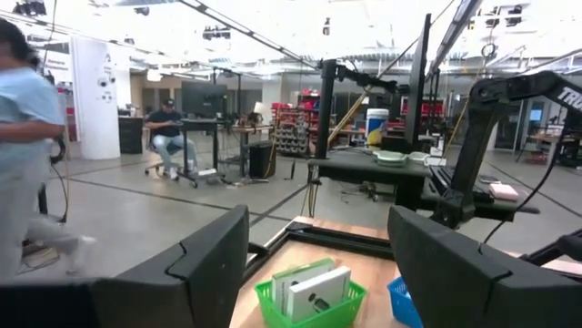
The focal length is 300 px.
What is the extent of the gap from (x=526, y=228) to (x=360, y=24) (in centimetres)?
342.5

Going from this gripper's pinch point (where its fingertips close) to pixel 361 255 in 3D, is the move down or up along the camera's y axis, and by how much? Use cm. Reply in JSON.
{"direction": "down", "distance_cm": 19.4}

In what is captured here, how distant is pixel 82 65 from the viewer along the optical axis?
14.708 feet

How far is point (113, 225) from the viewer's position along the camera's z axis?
9.250 ft

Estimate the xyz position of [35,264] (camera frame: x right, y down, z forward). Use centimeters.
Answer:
(-192.4, 72.9, 217.5)

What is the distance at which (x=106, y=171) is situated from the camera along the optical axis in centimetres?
462.5

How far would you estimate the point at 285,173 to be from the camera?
494.1 cm

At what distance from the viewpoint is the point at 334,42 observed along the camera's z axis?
15.312ft

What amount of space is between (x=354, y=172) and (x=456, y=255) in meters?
1.009

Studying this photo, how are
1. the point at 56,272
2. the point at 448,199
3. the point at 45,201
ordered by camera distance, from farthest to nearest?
the point at 45,201 > the point at 56,272 > the point at 448,199

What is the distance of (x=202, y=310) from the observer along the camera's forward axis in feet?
0.214

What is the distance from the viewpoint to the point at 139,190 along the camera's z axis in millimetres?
3815

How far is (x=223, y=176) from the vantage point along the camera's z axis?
14.079 ft

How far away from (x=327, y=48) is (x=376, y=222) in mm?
3093

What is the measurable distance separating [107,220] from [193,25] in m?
3.528

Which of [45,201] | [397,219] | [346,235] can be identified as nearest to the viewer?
[397,219]

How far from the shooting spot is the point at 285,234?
772 millimetres

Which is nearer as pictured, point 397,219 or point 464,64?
point 397,219

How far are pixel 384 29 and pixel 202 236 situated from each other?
504.6 centimetres

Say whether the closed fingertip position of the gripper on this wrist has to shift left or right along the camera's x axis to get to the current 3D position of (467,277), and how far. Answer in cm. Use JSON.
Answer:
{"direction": "right", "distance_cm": 2.9}

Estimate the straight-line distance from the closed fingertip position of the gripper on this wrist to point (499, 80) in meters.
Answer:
0.596

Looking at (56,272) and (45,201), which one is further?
(45,201)

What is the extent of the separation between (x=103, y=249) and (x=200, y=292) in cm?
286.5

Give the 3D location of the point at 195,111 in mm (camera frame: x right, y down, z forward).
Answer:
(-1275, -720, 3842)

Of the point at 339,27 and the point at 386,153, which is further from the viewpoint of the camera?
the point at 339,27

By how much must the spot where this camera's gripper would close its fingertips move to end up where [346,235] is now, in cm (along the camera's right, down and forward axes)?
(12.8, 16.1, 66.5)

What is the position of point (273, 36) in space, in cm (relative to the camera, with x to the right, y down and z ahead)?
(-33.1, -211.4, 478.5)
